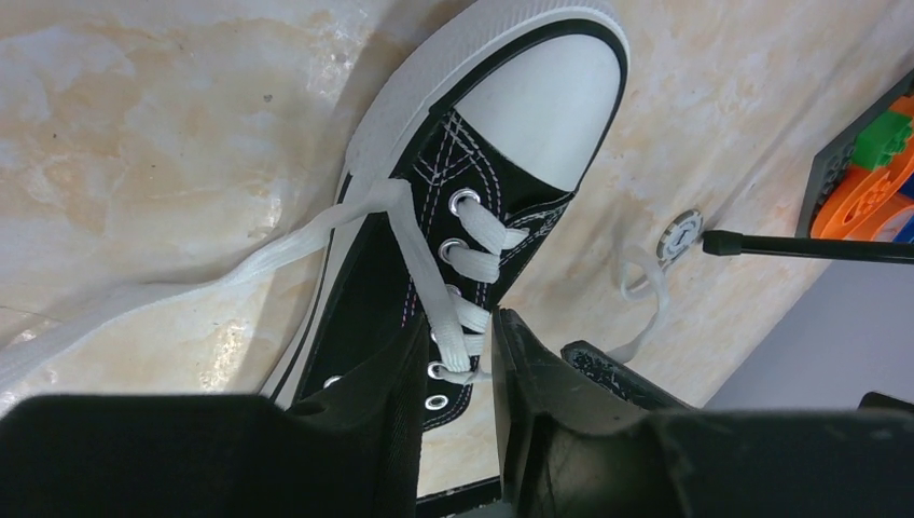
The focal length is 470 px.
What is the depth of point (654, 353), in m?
0.435
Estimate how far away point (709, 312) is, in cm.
45.2
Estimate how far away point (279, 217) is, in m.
0.156
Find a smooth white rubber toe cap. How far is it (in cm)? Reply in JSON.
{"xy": [538, 107], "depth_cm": 13.6}
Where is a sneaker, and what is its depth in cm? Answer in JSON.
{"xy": [478, 139], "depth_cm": 13.1}
